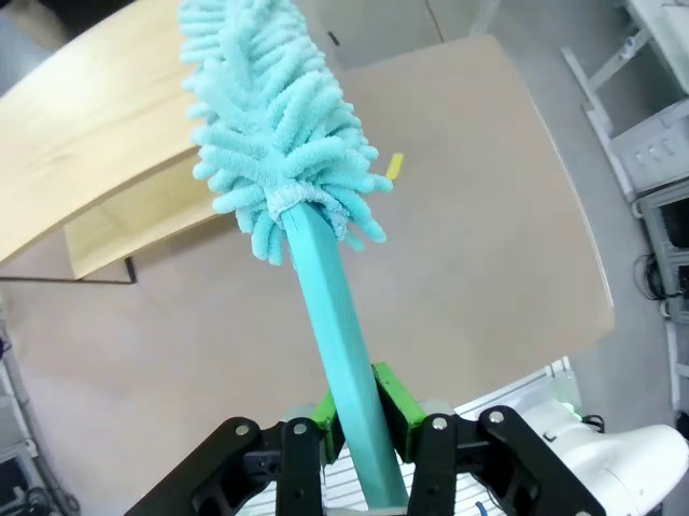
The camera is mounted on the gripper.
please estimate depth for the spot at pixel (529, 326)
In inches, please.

23.3 inches

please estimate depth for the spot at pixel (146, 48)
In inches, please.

11.2 inches

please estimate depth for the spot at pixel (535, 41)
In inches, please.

58.4 inches

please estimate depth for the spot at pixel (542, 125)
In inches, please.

23.8 inches

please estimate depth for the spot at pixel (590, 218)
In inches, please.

56.0 inches

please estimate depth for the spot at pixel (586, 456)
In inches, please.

18.1 inches

